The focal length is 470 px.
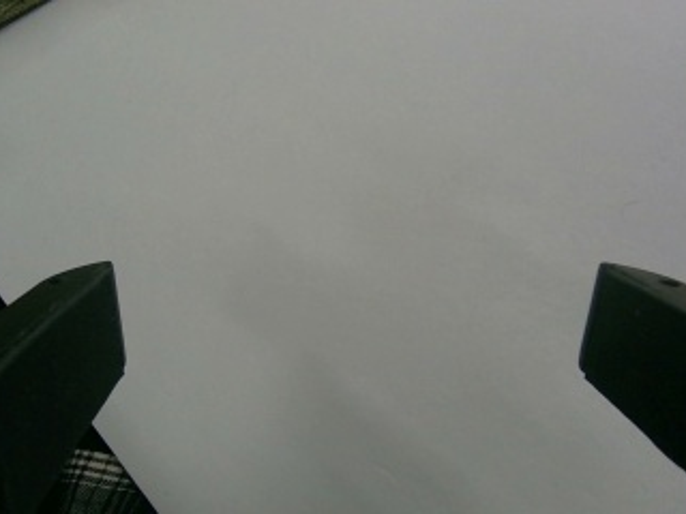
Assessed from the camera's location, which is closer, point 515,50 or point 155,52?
point 515,50

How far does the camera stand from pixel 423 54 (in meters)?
0.28

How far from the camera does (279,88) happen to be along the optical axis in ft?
0.89

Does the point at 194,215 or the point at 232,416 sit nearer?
the point at 232,416

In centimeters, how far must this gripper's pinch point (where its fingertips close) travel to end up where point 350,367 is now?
8.6

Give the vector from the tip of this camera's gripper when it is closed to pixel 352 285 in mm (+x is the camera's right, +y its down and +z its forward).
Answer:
(4, 6, 94)

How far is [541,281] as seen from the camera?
0.20 metres

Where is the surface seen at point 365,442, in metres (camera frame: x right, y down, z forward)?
(0.008, 0.069, 0.175)

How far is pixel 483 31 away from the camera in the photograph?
282 millimetres

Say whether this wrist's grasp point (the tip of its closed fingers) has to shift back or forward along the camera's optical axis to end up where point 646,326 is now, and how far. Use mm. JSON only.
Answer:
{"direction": "back", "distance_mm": 31}

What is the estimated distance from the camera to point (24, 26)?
32.2 cm

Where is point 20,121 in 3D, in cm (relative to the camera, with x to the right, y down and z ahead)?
(-20.2, -8.5, 27.4)

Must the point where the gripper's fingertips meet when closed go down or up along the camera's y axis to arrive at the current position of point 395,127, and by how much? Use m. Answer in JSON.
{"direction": "up", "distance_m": 0.075}

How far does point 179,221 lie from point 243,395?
0.10m

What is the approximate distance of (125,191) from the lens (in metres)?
0.24

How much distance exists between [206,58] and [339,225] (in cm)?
15.5

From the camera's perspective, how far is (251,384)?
188mm

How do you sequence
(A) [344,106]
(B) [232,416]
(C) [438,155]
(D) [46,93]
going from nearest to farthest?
1. (B) [232,416]
2. (C) [438,155]
3. (A) [344,106]
4. (D) [46,93]

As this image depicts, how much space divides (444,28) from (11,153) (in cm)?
27.0

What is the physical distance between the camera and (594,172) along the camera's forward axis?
0.23m

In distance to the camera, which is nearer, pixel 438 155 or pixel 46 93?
pixel 438 155

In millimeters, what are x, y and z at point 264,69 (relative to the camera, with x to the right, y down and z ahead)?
(-48, -114, 280)

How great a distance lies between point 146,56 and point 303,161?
14.5 centimetres

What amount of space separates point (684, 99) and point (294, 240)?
0.679 feet

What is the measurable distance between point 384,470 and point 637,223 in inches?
5.98

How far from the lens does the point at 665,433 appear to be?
0.260ft

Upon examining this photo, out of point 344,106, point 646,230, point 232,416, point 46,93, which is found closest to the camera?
point 232,416
